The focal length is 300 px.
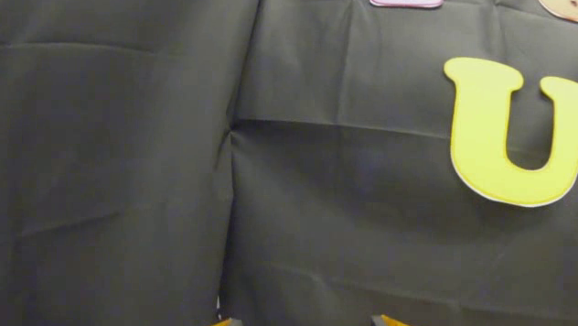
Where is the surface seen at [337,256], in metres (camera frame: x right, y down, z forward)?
(0.113, 0.249, 0.646)

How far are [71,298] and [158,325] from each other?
25.6 centimetres

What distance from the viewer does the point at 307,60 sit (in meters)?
0.69

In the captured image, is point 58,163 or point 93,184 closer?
point 58,163

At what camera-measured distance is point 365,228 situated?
0.62 metres

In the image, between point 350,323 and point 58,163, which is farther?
point 350,323

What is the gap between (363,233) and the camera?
62.0 centimetres

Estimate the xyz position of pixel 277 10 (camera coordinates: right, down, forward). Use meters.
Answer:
(-0.037, -0.498, 0.731)

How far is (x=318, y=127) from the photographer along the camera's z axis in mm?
671

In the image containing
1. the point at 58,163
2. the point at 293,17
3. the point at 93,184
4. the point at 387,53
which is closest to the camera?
the point at 58,163

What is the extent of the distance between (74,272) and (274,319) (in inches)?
22.23

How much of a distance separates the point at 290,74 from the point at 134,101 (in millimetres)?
375

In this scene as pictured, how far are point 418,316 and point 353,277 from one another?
7.84 inches

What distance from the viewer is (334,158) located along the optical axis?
2.142 feet

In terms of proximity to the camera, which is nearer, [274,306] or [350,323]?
[350,323]

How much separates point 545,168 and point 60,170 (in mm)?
974

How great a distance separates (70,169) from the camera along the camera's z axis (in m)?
0.46

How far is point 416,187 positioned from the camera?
570 mm

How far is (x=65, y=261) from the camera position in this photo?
44.3 cm

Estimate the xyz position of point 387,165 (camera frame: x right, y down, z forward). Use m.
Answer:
(0.210, 0.002, 0.600)

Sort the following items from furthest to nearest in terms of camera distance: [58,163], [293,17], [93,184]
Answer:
[293,17] → [93,184] → [58,163]

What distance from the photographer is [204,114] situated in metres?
0.68

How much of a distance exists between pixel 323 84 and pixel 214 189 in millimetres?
394
